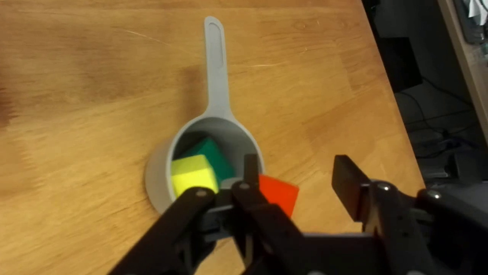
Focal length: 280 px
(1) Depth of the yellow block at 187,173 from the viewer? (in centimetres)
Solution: 19.5
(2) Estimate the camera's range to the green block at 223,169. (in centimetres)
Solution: 23.4
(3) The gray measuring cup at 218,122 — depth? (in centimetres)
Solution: 22.7
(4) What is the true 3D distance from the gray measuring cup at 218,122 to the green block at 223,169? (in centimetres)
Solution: 4.0
